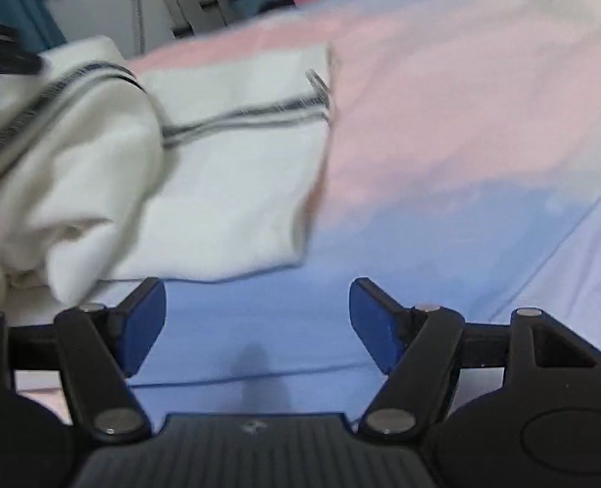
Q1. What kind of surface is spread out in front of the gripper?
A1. A pastel pink and blue sheet

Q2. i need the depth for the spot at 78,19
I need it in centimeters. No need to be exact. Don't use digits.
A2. One hundred fifty-two centimetres

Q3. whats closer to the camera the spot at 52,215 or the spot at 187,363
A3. The spot at 187,363

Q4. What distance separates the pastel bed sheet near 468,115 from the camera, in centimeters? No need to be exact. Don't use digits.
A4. Thirty-one centimetres

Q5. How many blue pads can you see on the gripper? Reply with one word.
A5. Two

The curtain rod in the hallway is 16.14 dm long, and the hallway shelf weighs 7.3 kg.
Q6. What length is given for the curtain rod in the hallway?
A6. The curtain rod in the hallway is 16.14 dm long.

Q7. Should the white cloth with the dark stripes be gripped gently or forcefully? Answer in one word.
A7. Gently

